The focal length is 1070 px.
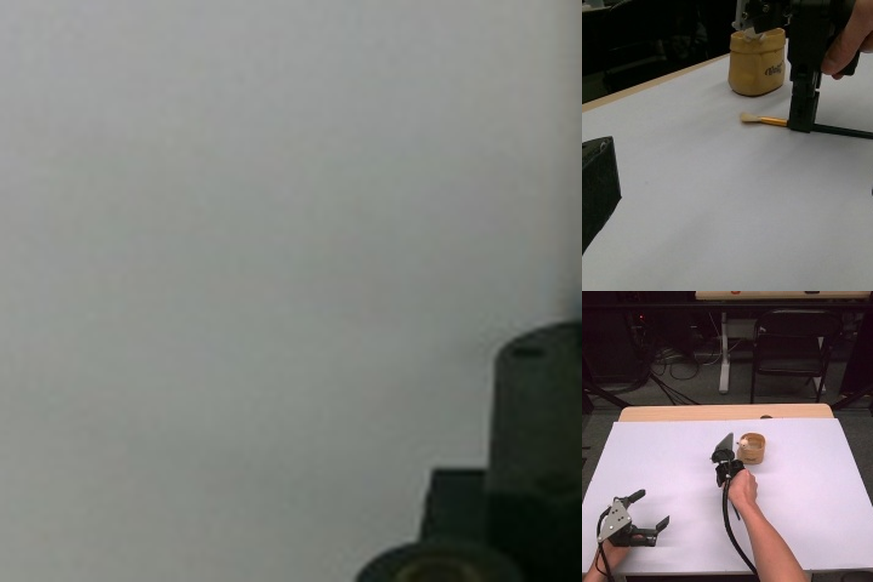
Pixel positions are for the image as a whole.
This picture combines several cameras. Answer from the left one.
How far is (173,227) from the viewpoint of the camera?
108 millimetres

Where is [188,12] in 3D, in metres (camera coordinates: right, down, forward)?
(-0.009, -0.025, 0.104)

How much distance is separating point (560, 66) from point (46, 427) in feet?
0.208

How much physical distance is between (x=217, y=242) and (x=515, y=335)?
0.099ft

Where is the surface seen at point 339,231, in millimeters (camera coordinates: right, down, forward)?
(5, -6, 103)

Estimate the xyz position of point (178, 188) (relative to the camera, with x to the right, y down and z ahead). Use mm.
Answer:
(-10, -10, 107)

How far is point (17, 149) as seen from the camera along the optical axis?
0.111 meters

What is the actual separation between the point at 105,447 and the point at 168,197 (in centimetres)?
2.7

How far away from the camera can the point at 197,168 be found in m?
0.106

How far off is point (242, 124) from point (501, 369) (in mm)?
37

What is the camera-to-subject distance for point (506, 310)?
0.100 metres

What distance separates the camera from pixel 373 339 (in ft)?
0.343

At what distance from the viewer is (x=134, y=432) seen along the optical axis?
4.48 inches

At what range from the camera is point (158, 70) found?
10.5cm

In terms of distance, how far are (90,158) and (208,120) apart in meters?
0.012

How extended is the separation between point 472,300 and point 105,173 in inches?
1.46

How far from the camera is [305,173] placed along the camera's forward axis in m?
0.103

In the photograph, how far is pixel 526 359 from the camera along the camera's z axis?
8.4cm
